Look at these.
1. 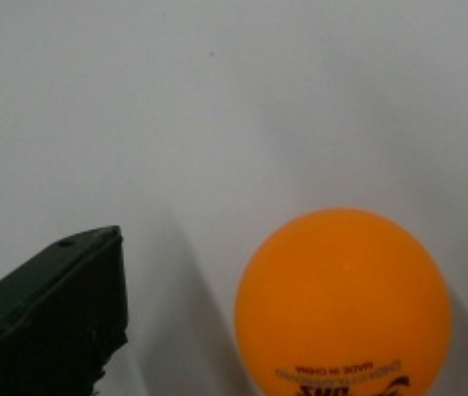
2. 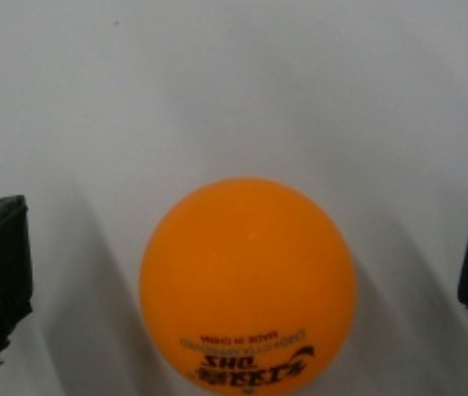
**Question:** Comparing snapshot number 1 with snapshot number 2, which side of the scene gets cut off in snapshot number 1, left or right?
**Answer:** right

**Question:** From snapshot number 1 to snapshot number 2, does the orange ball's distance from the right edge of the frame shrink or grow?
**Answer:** grow

